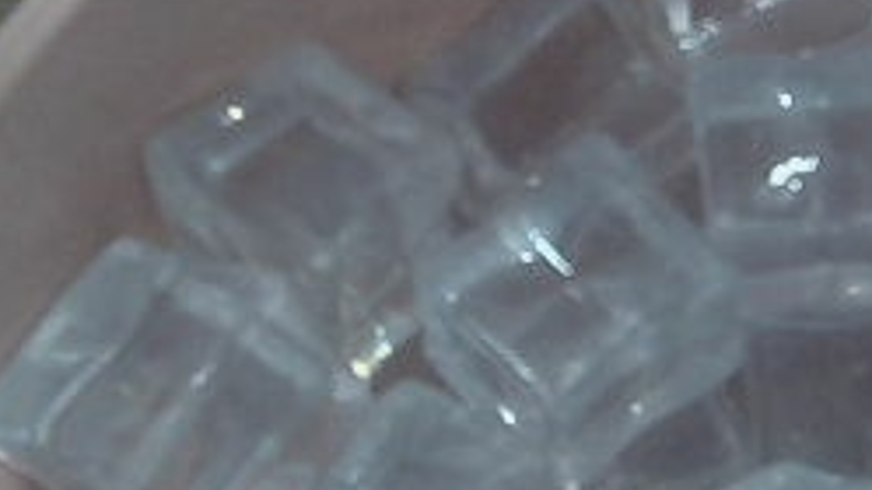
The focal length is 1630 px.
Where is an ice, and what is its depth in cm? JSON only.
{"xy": [309, 176], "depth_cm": 15.0}
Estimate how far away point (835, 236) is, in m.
0.153
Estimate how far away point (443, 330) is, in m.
0.153
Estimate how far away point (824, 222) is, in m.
0.153
